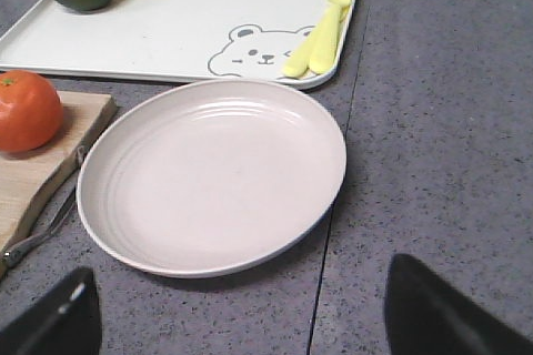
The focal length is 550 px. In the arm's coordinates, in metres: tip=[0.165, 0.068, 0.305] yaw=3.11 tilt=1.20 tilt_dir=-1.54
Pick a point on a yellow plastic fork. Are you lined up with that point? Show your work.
Yellow plastic fork: pixel (323, 53)
Going straight down, the gripper lands: below the image
Error right in the image ≈ 0.044 m
Error up in the image ≈ 0.368 m
Image right, in the arm's axes = (cos(yaw), sin(yaw)) = (cos(3.11), sin(3.11)) = (-1.000, 0.032)
Image up, in the arm's axes = (-sin(yaw), cos(yaw)) = (-0.032, -1.000)
Move = error right × image right + error up × image up = 0.044 × (-1.000, 0.032) + 0.368 × (-0.032, -1.000) = (-0.056, -0.367) m
Goal = tip + move = (0.165, 0.068) + (-0.056, -0.367) = (0.109, -0.299) m
Distance to move = √((-0.056)² + (-0.367)²) = 0.371 m
Lined up (within 0.02 m)? 0.371 ≥ 0.02, so no
